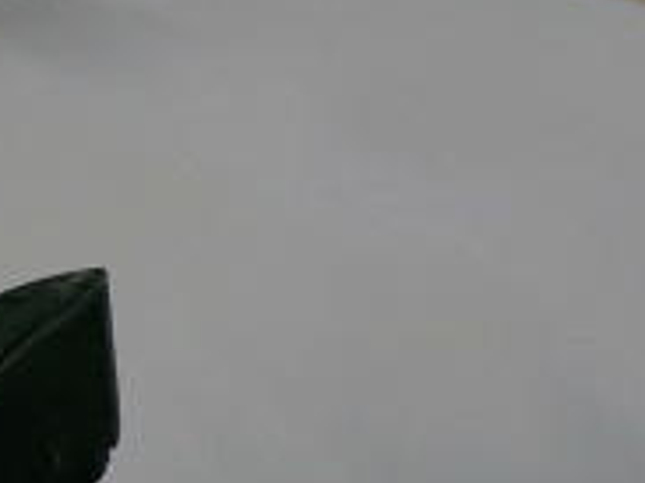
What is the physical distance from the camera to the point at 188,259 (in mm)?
258

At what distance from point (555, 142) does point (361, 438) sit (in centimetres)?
15.8

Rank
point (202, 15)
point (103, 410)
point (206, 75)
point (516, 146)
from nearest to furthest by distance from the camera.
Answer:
point (103, 410) < point (516, 146) < point (206, 75) < point (202, 15)

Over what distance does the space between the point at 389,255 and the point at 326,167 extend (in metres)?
0.056

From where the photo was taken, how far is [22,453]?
0.074 metres

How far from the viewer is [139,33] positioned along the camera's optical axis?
1.282 feet

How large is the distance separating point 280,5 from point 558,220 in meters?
0.216

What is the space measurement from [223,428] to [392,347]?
0.172ft

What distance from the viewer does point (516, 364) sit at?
214 mm

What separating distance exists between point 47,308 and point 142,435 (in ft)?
0.435

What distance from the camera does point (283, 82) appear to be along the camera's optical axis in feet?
1.130

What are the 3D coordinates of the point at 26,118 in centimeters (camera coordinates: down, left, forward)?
(-5.1, 12.1, 33.2)

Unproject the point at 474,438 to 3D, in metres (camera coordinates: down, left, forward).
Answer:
(0.051, -0.040, 0.196)

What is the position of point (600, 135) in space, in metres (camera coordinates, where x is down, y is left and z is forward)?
(-0.043, -0.114, 0.301)

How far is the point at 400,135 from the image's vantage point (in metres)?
0.308

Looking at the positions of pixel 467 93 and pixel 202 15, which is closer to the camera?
pixel 467 93

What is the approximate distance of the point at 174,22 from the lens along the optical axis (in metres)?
0.399

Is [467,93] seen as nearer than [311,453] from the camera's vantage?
No

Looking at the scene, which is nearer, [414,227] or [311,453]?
[311,453]

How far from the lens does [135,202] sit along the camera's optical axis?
0.283 m

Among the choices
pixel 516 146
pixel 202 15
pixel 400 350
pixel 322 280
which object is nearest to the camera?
pixel 400 350

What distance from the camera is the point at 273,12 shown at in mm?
404
